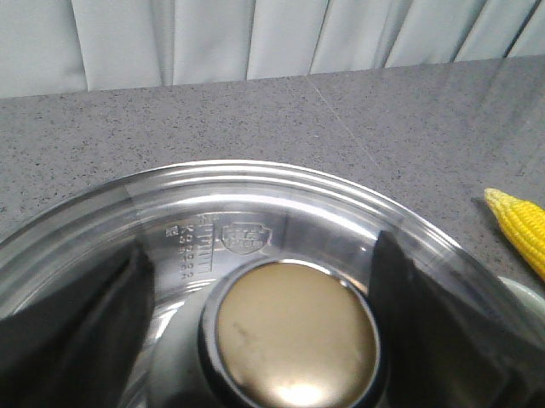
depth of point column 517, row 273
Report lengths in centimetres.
Estimated at 37.5 centimetres.
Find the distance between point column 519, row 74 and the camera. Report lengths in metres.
0.681 metres from the camera.
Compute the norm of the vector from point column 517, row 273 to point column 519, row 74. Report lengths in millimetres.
Straight line: 438 millimetres.
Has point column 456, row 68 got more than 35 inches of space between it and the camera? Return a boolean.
false
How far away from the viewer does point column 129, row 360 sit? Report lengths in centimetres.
Roughly 9.6 centimetres.
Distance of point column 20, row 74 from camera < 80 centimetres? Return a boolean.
true
